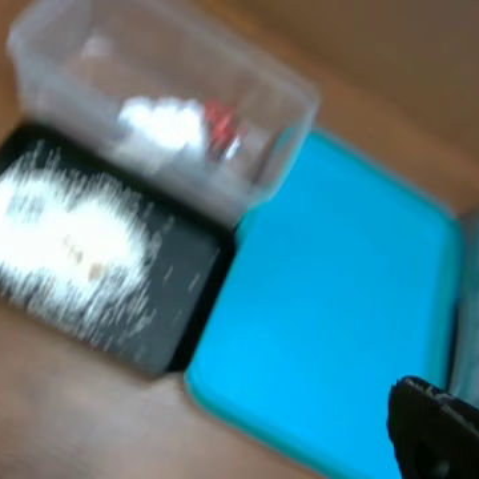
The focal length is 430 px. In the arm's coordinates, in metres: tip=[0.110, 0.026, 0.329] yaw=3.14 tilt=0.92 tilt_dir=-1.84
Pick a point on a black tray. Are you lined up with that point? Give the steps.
Black tray: pixel (155, 350)
Spot straight below the gripper: (60, 423)
Gap right in the image ≈ 0.085 m
Gap up in the image ≈ 0.069 m
Image right, in the arm's axes = (cos(yaw), sin(yaw)) = (cos(3.14), sin(3.14)) = (-1.000, 0.002)
Image up, in the arm's axes = (-sin(yaw), cos(yaw)) = (-0.002, -1.000)
Move = gap right × image right + gap up × image up = 0.085 × (-1.000, 0.002) + 0.069 × (-0.002, -1.000) = (-0.085, -0.069) m
Goal = tip + move = (0.110, 0.026) + (-0.085, -0.069) = (0.025, -0.043) m
Length of the move = √((-0.085)² + (-0.069)²) = 0.109 m
Lined up (within 0.02 m)? 0.109 ≥ 0.02, so no
